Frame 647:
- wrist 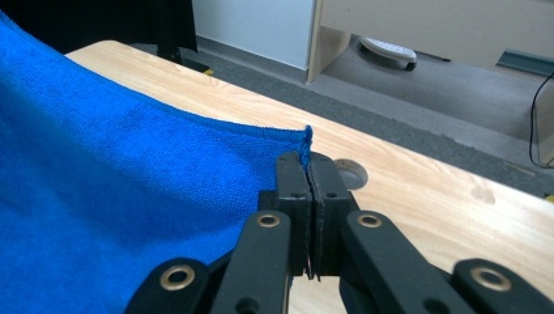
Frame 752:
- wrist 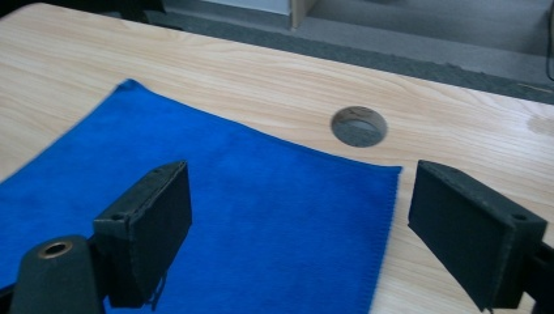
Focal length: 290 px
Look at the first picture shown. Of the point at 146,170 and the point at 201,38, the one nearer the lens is the point at 146,170.
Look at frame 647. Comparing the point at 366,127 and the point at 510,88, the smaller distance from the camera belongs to the point at 366,127.
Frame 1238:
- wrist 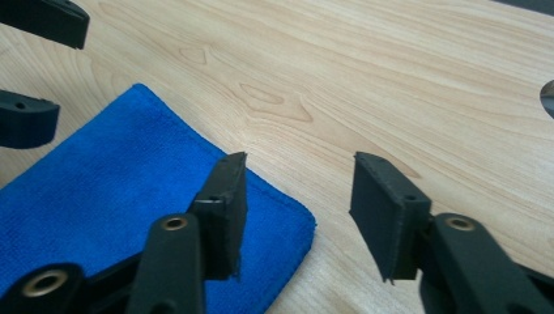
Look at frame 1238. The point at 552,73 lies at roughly 19.0 cm from the camera.
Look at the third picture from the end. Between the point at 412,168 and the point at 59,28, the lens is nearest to the point at 412,168.
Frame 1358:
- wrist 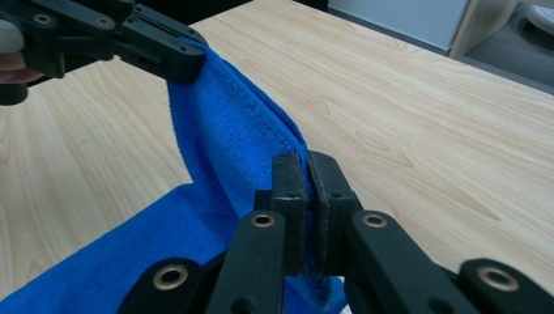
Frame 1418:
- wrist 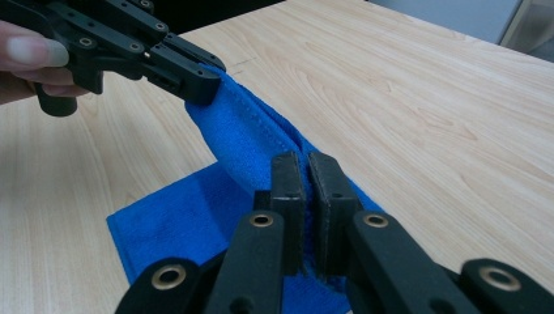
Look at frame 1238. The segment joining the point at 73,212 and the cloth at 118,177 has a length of 3.0 cm.
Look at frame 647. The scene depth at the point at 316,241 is 7.9 cm.
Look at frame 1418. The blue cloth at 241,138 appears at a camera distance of 14.7 cm.
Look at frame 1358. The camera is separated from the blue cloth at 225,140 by 14.6 cm.
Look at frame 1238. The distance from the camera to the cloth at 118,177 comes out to 16.9 cm.
